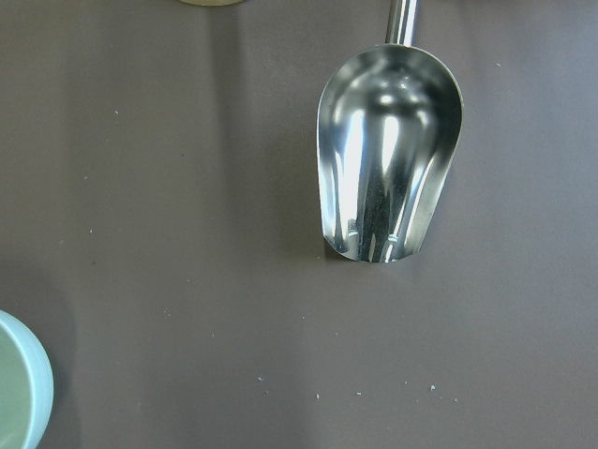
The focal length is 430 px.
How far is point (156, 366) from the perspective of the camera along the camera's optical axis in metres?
0.318

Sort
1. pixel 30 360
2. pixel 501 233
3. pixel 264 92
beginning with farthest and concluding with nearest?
pixel 264 92 → pixel 501 233 → pixel 30 360

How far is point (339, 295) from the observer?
31.7 cm

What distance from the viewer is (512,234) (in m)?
0.316

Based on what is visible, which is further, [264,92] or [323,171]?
[264,92]

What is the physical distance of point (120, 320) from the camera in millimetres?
324

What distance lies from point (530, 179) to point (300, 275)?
18.5 centimetres

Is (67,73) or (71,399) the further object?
(67,73)

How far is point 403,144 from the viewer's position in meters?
0.304

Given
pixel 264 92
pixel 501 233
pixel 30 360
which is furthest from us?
pixel 264 92

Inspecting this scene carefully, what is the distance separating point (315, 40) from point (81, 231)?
0.774 feet

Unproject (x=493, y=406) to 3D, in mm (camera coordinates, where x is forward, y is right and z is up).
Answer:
(303, 136, -127)

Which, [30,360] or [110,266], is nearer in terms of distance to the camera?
[30,360]

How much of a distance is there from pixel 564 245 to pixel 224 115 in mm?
272

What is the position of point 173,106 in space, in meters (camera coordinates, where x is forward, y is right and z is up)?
(0.342, -0.099, 0.093)

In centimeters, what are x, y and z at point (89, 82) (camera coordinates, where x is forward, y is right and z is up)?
(34.8, -16.9, 11.4)

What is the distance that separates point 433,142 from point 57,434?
0.343 metres

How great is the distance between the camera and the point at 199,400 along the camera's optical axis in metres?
0.313

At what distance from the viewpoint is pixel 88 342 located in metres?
0.323

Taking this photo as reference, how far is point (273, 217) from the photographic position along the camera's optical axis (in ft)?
1.074

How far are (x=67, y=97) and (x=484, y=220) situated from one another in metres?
0.338

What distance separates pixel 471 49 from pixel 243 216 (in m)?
0.219

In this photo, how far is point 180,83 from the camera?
0.344 meters
